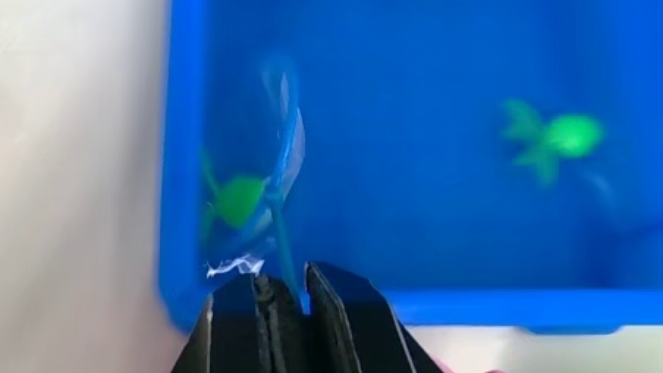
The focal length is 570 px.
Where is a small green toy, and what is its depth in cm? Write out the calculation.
Pixel: (571, 134)
Edges: (505, 136), (587, 155)
Span in pixels = √((587 − 505)² + (155 − 136)²) = 84 px
Real span ≈ 3.3 cm
Distance from the camera = focal length × real span ÷ span in pixels = 570 × 3.3 ÷ 84 = 22.4 cm
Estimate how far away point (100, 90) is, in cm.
24.5
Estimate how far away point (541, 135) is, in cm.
22.7
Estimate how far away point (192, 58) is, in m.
0.177
